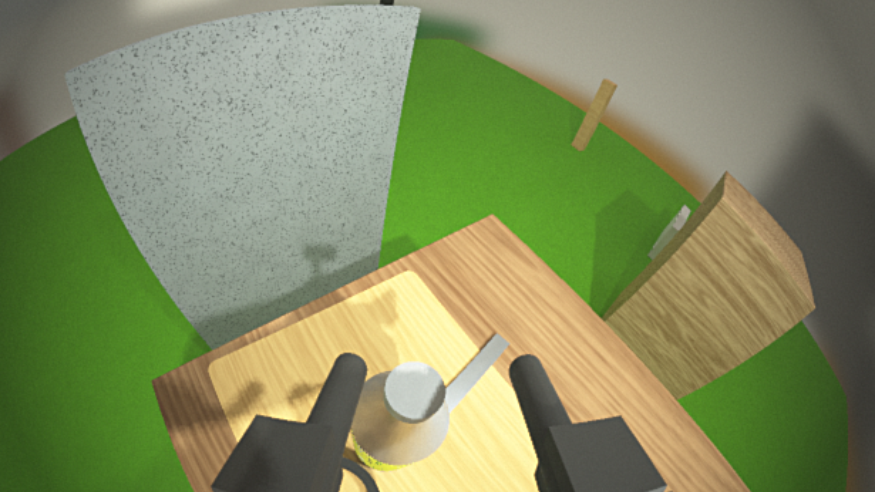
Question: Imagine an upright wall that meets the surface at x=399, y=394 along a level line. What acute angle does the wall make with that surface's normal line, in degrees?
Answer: 0°

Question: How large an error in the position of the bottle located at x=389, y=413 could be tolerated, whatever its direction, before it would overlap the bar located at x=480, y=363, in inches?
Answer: 0.6 inches

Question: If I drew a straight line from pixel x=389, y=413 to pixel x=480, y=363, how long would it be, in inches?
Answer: 9.6 inches

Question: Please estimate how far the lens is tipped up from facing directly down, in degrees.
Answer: 43°

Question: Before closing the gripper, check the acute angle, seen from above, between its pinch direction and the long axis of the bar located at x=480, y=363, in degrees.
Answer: 49°

